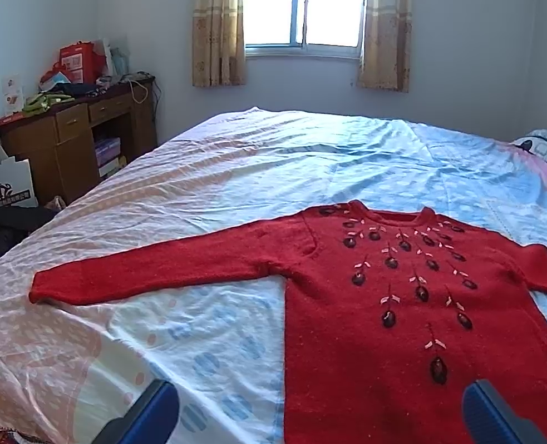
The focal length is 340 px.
depth from camera for the red knit sweater seen at <401, 350>
[feet] Answer in a sentence. That's 1.1ft.
depth from camera for the wooden desk seen at <73, 140>
[feet] Answer in a sentence. That's 5.6ft.
depth from camera for the point at <468, 127>
[feet] Answer in a sentence. That's 7.1ft.
depth from camera for the bed seen at <195, 340>
[feet] Answer in a sentence. That's 1.2ft.
depth from camera for the point at <314, 169>
[feet] Answer in a sentence. That's 2.7ft.
depth from camera for the point at <297, 107>
[feet] Answer in a sentence. That's 8.0ft.
The point at <383, 375> — depth, in feet? Answer in a sentence. The camera is 1.0ft from the point at <383, 375>.
